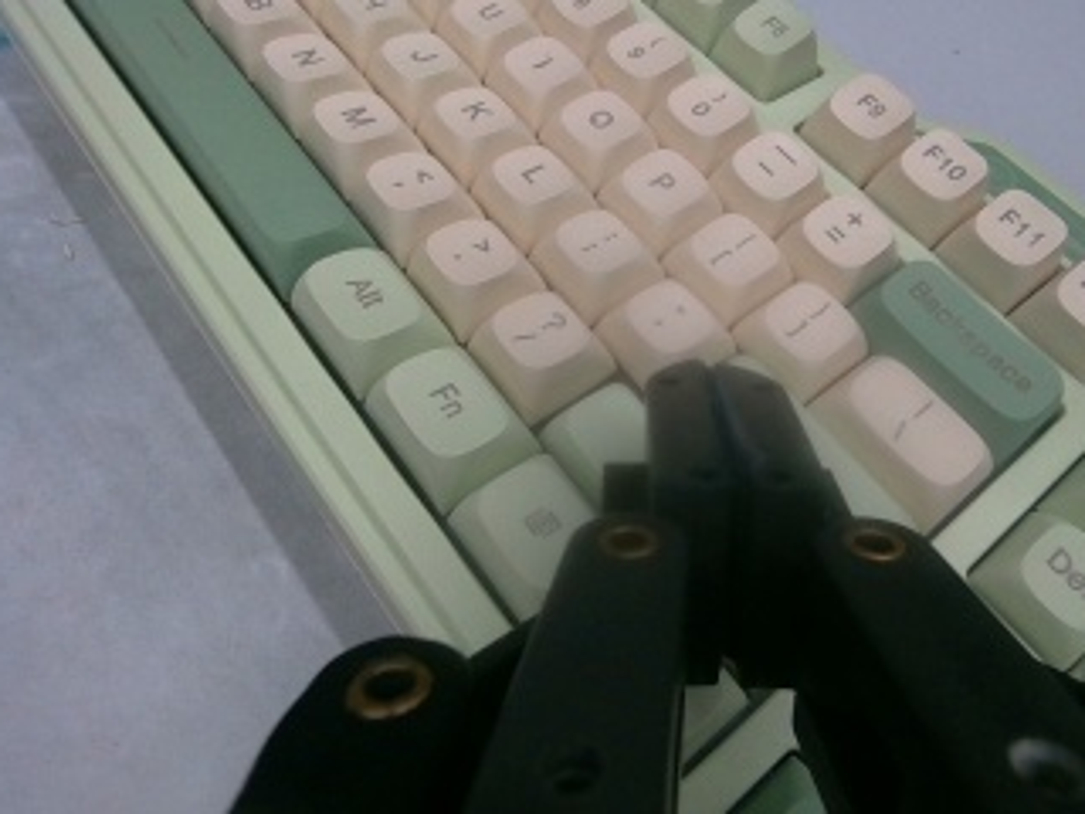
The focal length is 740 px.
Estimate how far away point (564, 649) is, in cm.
5.9
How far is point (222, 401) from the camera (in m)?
0.132
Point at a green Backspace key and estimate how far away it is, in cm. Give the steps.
Location: (957, 354)
Edge pixels: (886, 286), (1038, 426)
Apparent size = √((1038 − 886)² + (426 − 286)²) = 207 px
Physical size ≈ 3.4 cm
Depth = focal length × physical size ÷ apparent size = 740 × 3.4 ÷ 207 = 12.2 cm
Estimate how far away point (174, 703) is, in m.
0.107
